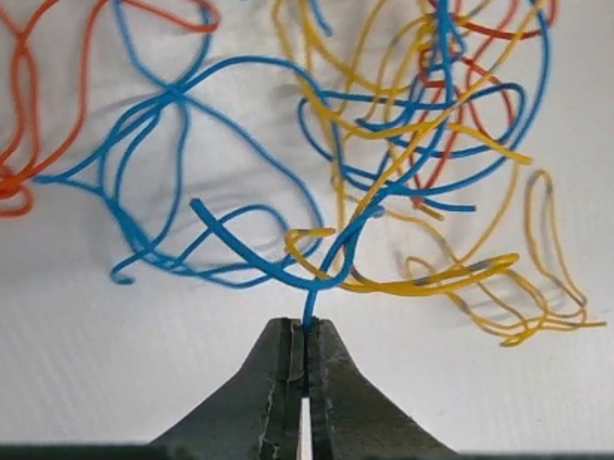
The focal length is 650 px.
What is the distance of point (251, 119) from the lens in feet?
0.687

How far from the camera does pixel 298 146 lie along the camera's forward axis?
0.217 metres

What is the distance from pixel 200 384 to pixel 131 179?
0.077 metres

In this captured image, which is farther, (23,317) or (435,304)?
(435,304)

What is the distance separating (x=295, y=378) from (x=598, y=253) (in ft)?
0.686

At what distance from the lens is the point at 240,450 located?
0.072m

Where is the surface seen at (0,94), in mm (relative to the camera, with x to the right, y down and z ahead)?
(-89, -39, 185)

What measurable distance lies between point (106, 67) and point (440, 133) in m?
0.114

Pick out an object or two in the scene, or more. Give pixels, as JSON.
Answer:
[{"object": "blue cable", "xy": [242, 244]}]

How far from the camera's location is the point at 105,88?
0.193 metres

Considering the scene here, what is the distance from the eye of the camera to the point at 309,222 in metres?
0.224

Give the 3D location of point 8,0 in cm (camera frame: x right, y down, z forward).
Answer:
(-8.4, -6.4, 18.0)

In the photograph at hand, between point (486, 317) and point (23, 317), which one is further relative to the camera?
point (486, 317)

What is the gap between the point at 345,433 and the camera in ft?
0.256

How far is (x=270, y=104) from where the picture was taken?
0.210 meters

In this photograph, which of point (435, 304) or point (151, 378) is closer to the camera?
point (151, 378)

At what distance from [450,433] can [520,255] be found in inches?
3.20

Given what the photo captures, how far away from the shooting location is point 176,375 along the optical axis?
22.3 cm
